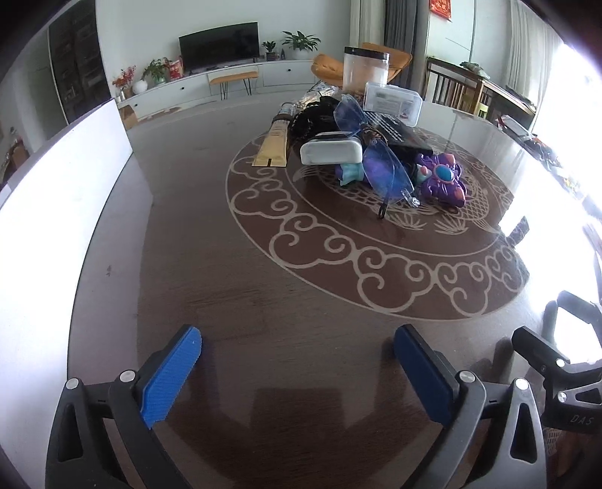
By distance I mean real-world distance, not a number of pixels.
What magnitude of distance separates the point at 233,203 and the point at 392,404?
0.171m

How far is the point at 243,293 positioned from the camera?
12.7 cm

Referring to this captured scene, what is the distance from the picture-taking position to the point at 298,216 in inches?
6.41

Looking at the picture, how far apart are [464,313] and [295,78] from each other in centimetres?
280.6

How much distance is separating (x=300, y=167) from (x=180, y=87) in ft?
9.057

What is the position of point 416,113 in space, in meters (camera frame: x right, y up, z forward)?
(0.186, 0.227, 0.268)

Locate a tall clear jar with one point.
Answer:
[365, 69]

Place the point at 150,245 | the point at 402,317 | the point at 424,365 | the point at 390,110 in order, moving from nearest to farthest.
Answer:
the point at 424,365, the point at 402,317, the point at 150,245, the point at 390,110

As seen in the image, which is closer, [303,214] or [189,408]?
[189,408]

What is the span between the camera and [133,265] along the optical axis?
0.139 meters

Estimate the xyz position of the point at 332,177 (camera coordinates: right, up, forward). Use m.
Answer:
(0.032, 0.072, 0.192)

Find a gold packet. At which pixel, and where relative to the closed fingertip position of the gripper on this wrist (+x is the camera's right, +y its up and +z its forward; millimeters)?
(272, 145), offset (-23, 152, 83)

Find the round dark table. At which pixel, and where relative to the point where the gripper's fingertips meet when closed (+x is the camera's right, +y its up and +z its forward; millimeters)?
(263, 301), offset (-17, 13, -6)

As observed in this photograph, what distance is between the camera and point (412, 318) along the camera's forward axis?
11.6 centimetres

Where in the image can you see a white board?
[56, 210]

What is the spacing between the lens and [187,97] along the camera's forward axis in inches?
75.42

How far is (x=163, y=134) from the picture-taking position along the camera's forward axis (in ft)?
0.963

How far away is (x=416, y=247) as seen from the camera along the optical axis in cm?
14.5

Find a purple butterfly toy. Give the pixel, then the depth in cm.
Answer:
(442, 178), 16.2 cm

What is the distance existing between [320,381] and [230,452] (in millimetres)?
57

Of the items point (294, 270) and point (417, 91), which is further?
point (417, 91)

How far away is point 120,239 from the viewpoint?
0.509 ft

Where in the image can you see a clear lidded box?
(391, 101)
